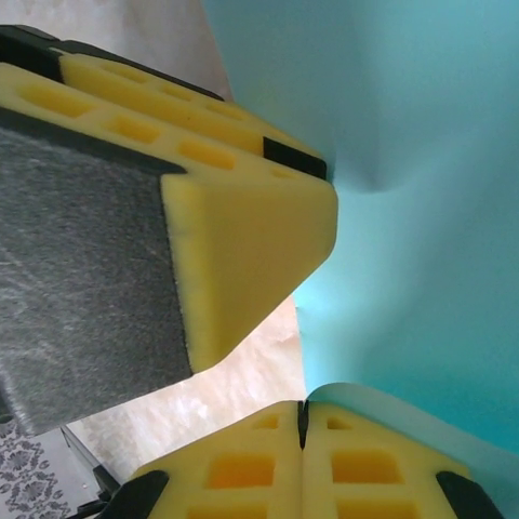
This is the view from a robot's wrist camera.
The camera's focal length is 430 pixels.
Move the jaws to point at the sheet at (496,216): how far each way? In cm, please. Count left and down as positive. -> (-3.5, -4.6)
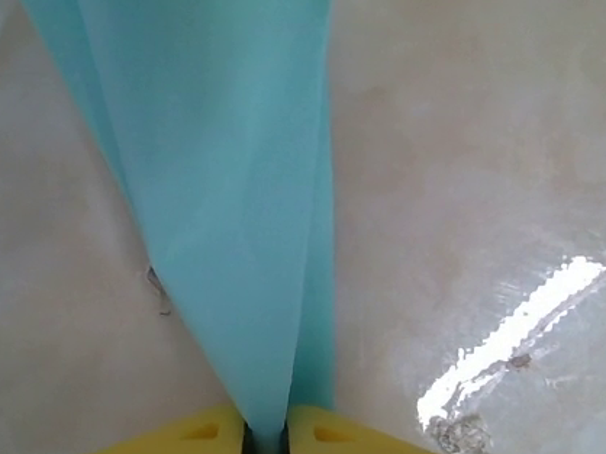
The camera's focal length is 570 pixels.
Move the jaws to point at the folded paper at (213,134): how far each way? In cm, please. Use signs: + is left and down. -> (0.9, -4.5)
